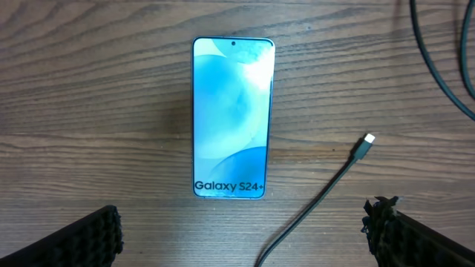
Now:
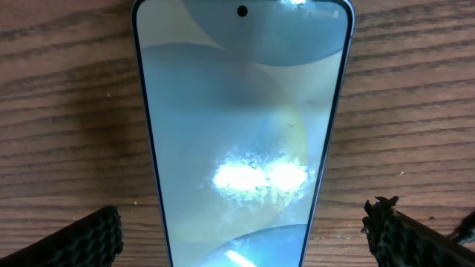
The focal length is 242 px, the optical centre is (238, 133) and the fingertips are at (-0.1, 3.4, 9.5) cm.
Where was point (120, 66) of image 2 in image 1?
[183, 64]
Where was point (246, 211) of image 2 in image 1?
[234, 139]
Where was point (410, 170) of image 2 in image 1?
[315, 119]
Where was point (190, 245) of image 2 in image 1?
[205, 160]
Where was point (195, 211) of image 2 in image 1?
[209, 139]
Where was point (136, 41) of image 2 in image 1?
[193, 53]
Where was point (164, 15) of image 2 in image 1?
[205, 44]
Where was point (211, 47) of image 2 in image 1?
[222, 56]
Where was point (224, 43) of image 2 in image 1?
[227, 55]
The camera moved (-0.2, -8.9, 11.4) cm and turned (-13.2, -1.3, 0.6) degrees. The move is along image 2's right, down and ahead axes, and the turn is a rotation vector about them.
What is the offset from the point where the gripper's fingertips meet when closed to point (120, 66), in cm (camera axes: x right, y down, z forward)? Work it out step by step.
Same point in image 1: (183, 64)
Lens distortion: small
Without the rotation = (183, 64) rotated by (13.2, 1.3, -0.6) degrees = (182, -1)
Shift in y = -1 - 66 = -67 px
Pixels from centre = -1 - 133 = -134 px
Depth = (focal length * move down - pixels from centre * move ahead) / shift = (242 * (-8.9) - (-134) * 11.4) / (-67) = (-2153.8 - (-1527.6)) / (-67) = -626.2 / (-67) = 9.3 cm
Right of the camera = (x - centre x) * depth / focal length = (120 - 238) * 9.3 / 242 = -4.5 cm
Down from the camera = (y - centre y) * depth / focal length = (66 - 133) * 9.3 / 242 = -2.6 cm
Offset = (right, down, depth) - fingertips = (-4.5, -2.6, 9.3) - (-0.1, 3.4, 9.5) = (-4.4, -6.0, -0.2) cm
Between the fingers? no
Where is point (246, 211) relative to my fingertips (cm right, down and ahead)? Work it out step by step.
Same point in image 1: (234, 139)
Lens distortion: small
Without the rotation = (234, 139) rotated by (13.2, 1.3, -0.6) degrees = (239, 83)
Shift in y = 83 - 211 = -128 px
Pixels from centre = 83 - 133 = -50 px
Depth = (focal length * move down - pixels from centre * move ahead) / shift = (242 * (-8.9) - (-50) * 11.4) / (-128) = (-2153.8 - (-570)) / (-128) = -1583.8 / (-128) = 12.4 cm
Right of the camera = (x - centre x) * depth / focal length = (246 - 238) * 12.4 / 242 = 0.4 cm
Down from the camera = (y - centre y) * depth / focal length = (211 - 133) * 12.4 / 242 = 4.0 cm
Offset = (right, down, depth) - fingertips = (0.4, 4.0, 12.4) - (-0.1, 3.4, 9.5) = (0.5, 0.6, 2.9) cm
Between the fingers? no
